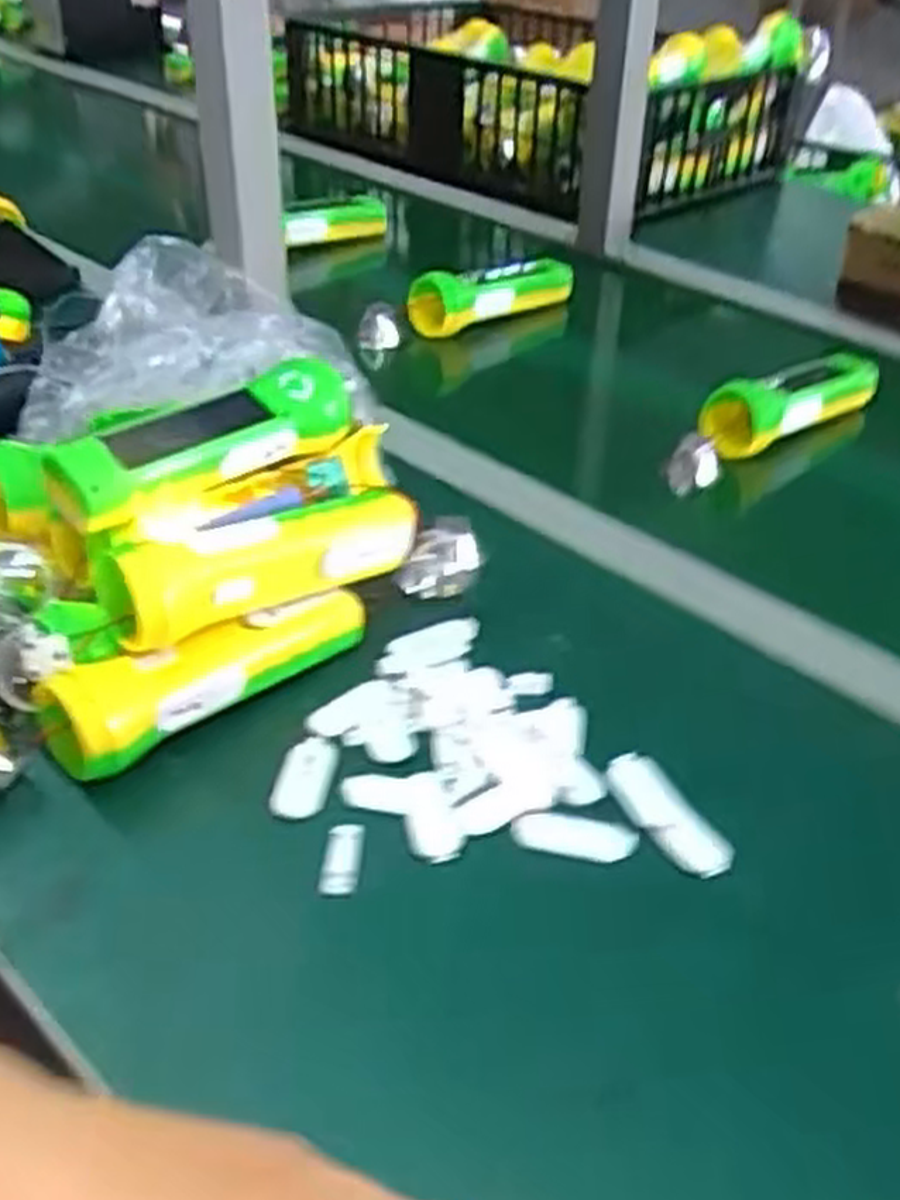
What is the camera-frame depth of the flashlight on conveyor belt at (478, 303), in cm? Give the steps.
Edge pixels: (404, 307), (573, 288)
True span across the view ≈ 15.3 cm
Span in the image = √((573 - 404)² + (307 - 288)²) = 170 px
Focal length ≈ 1100 px
Distance = focal length × true span / span in the image = 1100 × 15.3 / 170 = 99.0 cm
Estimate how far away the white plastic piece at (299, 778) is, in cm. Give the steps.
Edge pixels: (318, 736), (291, 821)
True span across the view ≈ 4.1 cm
Span in the image = √((318 - 291)² + (821 - 736)²) = 89 px
Distance = focal length × true span / span in the image = 1100 × 4.1 / 89 = 50.7 cm
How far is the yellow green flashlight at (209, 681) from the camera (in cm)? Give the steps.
Edge pixels: (40, 736), (364, 628)
True span across the view ≈ 16.8 cm
Span in the image = √((364 - 40)² + (736 - 628)²) = 342 px
Distance = focal length × true span / span in the image = 1100 × 16.8 / 342 = 54.0 cm
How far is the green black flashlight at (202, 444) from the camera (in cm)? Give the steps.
Edge pixels: (47, 492), (348, 385)
True span across the view ≈ 16.6 cm
Span in the image = √((348 - 47)² + (492 - 385)²) = 319 px
Distance = focal length × true span / span in the image = 1100 × 16.6 / 319 = 57.2 cm
